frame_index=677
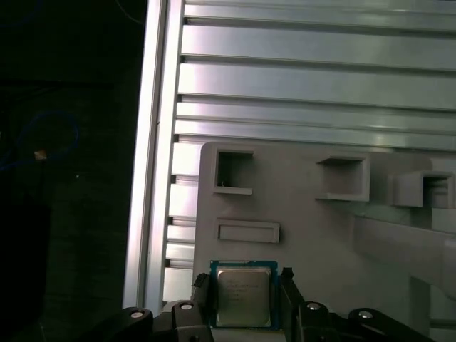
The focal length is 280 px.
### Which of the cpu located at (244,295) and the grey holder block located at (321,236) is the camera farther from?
grey holder block

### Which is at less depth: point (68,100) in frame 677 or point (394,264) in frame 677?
point (394,264) in frame 677

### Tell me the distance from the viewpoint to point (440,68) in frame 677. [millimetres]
274

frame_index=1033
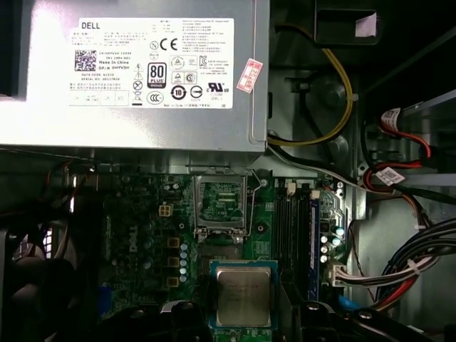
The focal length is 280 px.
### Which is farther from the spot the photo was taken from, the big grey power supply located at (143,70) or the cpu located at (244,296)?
cpu

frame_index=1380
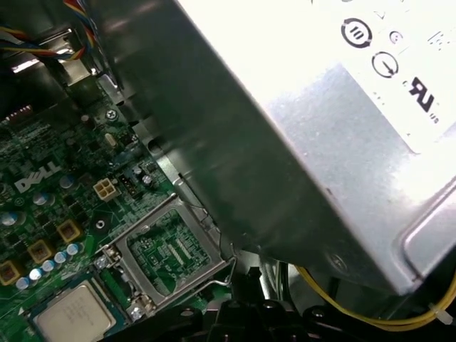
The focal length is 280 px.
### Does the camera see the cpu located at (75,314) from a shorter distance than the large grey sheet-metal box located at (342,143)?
no

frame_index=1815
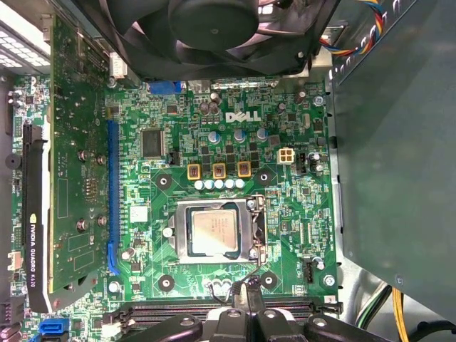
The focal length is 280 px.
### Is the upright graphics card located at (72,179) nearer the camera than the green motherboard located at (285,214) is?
yes

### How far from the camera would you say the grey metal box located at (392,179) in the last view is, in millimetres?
142

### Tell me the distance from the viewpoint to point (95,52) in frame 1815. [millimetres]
191

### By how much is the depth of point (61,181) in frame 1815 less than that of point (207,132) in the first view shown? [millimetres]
129

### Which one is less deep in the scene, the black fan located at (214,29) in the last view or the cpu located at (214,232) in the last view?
black fan

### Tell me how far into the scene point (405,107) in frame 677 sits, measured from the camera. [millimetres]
274

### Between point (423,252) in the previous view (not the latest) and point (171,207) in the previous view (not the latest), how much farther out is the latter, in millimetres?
134

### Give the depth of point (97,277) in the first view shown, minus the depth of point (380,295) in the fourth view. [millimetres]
916

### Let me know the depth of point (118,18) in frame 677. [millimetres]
1179

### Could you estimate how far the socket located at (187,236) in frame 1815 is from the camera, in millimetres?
206

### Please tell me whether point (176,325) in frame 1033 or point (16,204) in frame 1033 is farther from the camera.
point (16,204) in frame 1033

